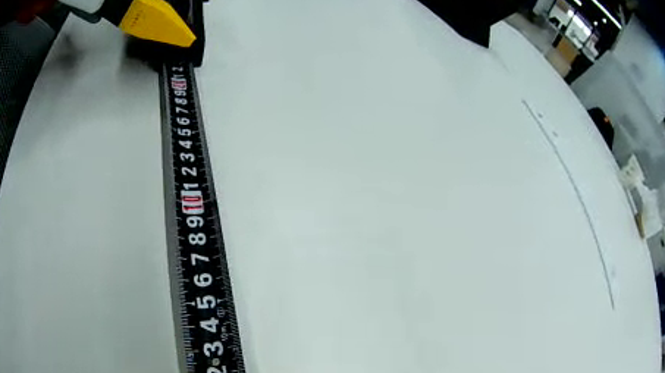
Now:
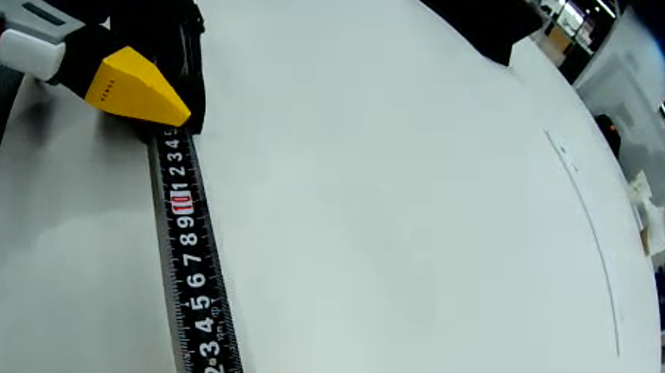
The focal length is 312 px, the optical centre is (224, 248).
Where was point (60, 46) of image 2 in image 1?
out of view
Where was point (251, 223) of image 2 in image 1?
[238, 128]
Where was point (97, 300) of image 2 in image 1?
[106, 178]
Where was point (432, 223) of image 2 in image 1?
[397, 143]
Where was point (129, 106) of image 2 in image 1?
[151, 31]
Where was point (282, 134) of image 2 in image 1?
[268, 74]
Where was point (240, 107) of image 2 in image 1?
[235, 57]
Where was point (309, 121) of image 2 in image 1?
[291, 67]
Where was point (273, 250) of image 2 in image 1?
[255, 145]
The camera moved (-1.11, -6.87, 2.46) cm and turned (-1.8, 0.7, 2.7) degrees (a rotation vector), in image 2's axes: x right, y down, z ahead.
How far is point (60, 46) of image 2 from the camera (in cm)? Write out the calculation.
Match in image 1: out of view, so can't triangulate
Depth ≈ 9.8 cm
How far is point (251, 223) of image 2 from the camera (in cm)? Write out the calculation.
Match in image 1: (238, 128)
Lens distortion: too large to triangulate
Depth ≈ 15.7 cm
